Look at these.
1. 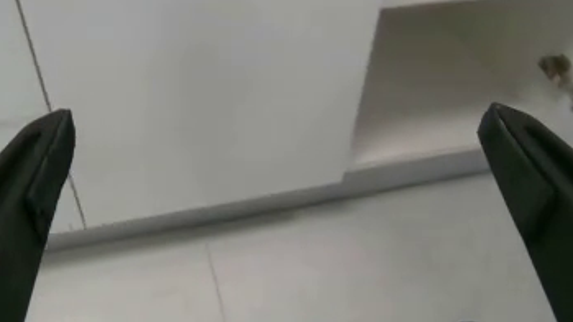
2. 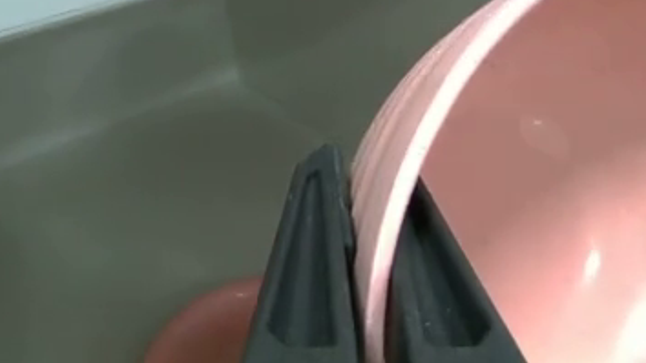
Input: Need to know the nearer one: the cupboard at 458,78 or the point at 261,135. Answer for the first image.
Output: point at 261,135
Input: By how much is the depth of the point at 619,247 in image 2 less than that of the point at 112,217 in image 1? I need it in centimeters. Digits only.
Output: 50.8
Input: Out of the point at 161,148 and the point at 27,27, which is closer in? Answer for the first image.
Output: point at 27,27
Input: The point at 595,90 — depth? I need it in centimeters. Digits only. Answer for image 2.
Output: 14.7
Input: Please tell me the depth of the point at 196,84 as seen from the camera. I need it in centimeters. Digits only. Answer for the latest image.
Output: 66.1
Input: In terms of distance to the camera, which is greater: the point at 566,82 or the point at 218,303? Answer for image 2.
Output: point at 218,303
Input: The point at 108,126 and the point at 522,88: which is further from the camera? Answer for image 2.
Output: point at 108,126
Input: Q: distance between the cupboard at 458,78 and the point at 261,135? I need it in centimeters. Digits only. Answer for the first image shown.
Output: 43.1
